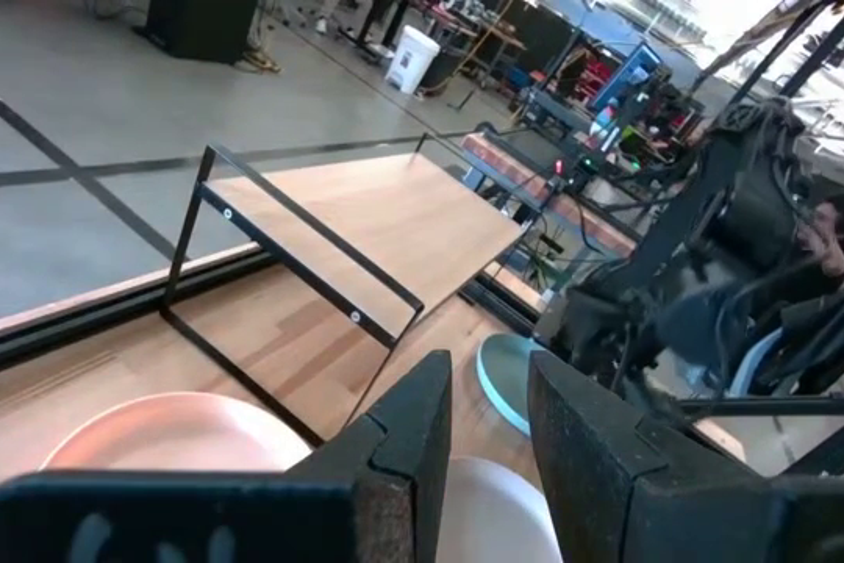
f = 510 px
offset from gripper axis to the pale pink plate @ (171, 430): 223 mm to the left; 178 mm down
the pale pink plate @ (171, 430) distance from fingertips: 362 mm
